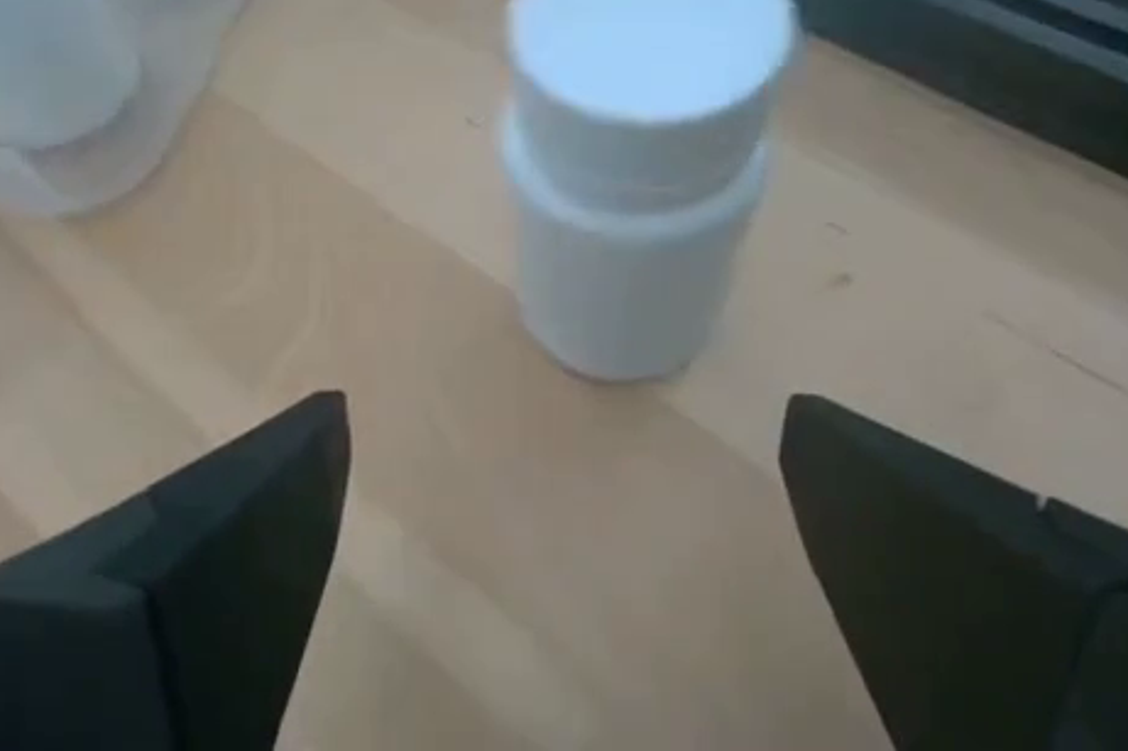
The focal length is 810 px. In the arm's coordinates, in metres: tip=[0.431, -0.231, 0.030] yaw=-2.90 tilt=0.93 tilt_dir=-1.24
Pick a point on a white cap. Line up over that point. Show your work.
White cap: at (654, 20)
Spot straight below the gripper: (576, 535)
Gap right in the picture ≈ 0.015 m
Gap up in the picture ≈ 0.048 m
Picture right, in the arm's axes = (cos(yaw), sin(yaw)) = (cos(-2.90), sin(-2.90)) = (-0.971, -0.239)
Picture up, in the arm's axes = (-sin(yaw), cos(yaw)) = (0.239, -0.971)
Move = gap right × picture right + gap up × picture up = 0.015 × (-0.971, -0.239) + 0.048 × (0.239, -0.971) = (-0.003, -0.050) m
New position = tip + move = (0.431, -0.231) + (-0.003, -0.050) = (0.428, -0.281) m
Length of the move = √((-0.003)² + (-0.050)²) = 0.050 m
Lined up to begin with (within 0.02 m)? 0.050 ≥ 0.02, so no
